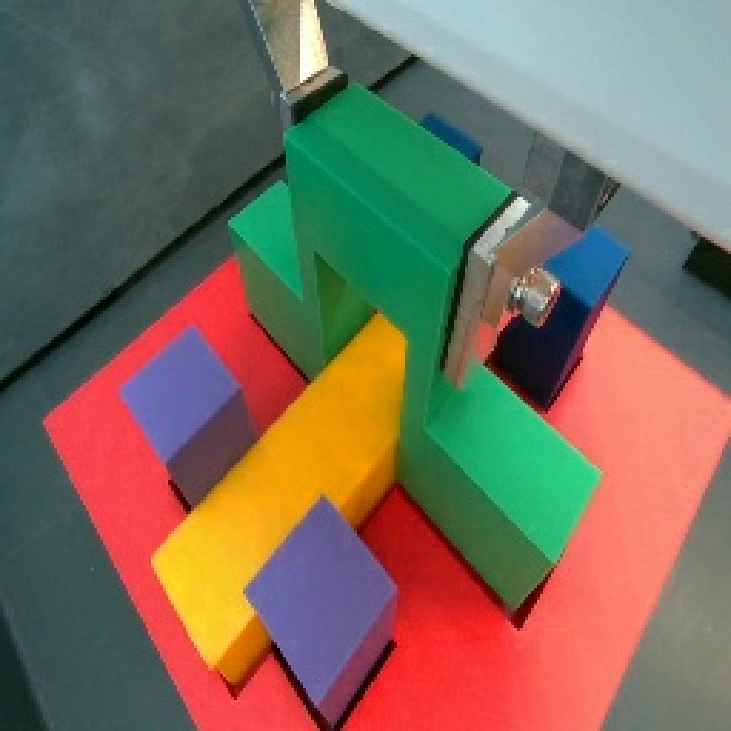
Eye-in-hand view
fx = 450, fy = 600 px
The camera sees the point at (509, 352) at a depth of 7.9 inches.
The point at (38, 655) sits deeper in the scene than the point at (212, 569), by 2.6 inches.
The camera sees the point at (341, 418) at a depth of 6.8 inches.
The point at (341, 418) and the point at (655, 529) are 5.1 inches apart.
